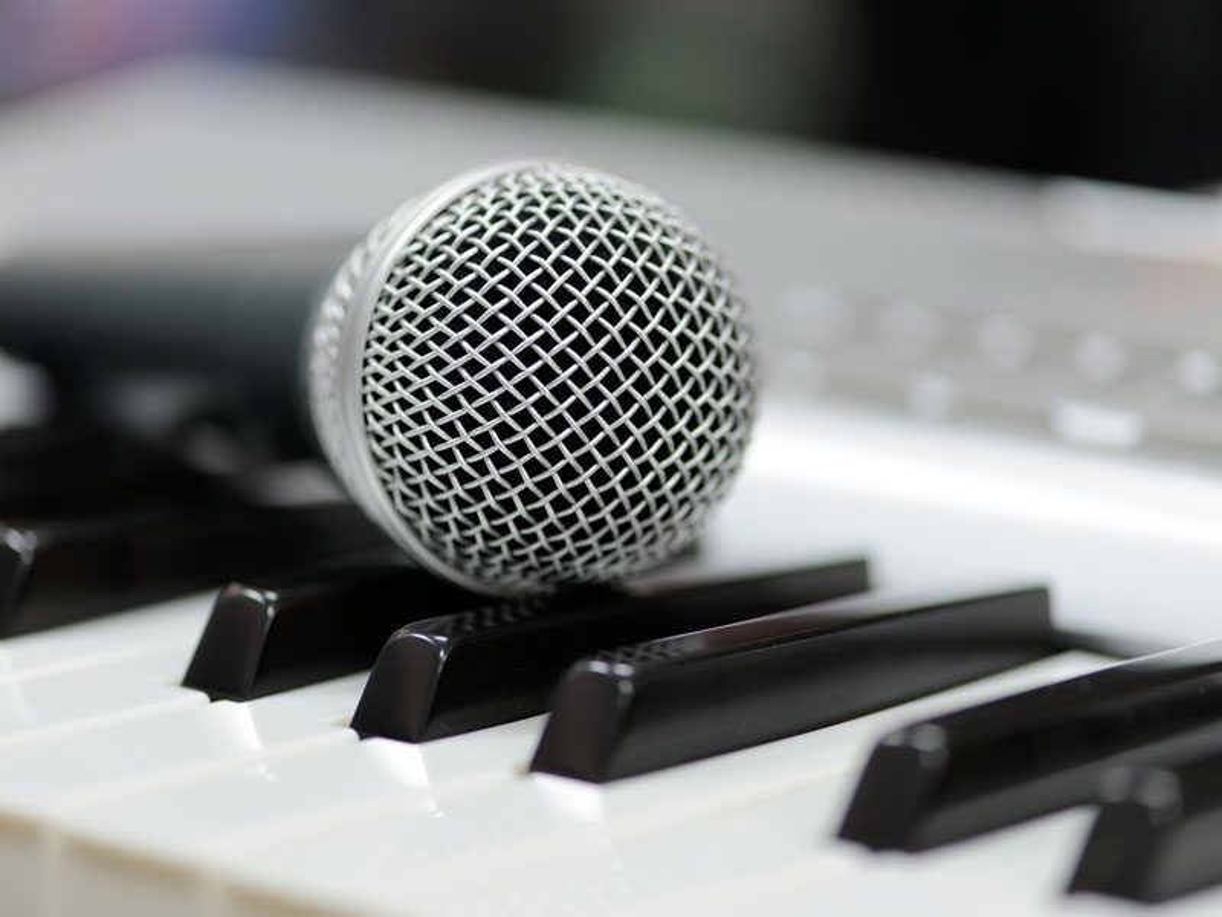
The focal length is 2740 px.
- Can you tell how far the microphone mesh head at pixel (x=533, y=378) is from the camera (inches)? Format: JSON
- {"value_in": 12.1}
- Let me check the distance from the black piano key at pixel (x=778, y=676) to the microphone mesh head at pixel (x=533, y=378). Use inches. Format: JSON
- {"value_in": 1.7}
- Edge to edge, how wide is the microphone mesh head at pixel (x=533, y=378) (inches)? Format: JSON
- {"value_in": 2.0}
